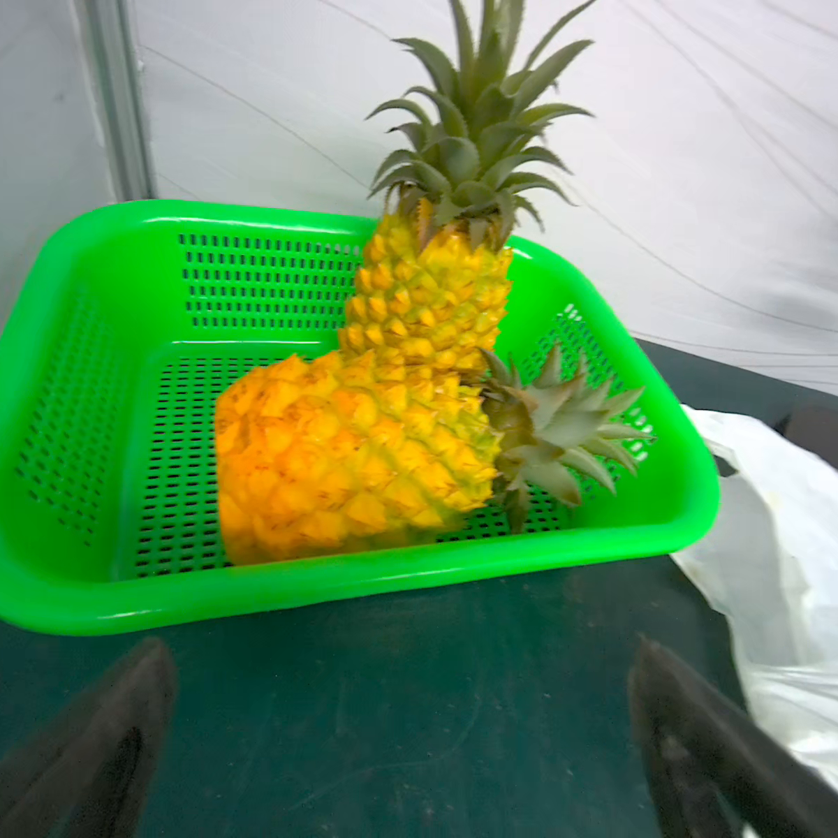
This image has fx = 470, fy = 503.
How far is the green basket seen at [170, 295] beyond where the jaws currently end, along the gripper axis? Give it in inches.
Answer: 10.9
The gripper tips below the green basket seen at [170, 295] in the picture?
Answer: yes
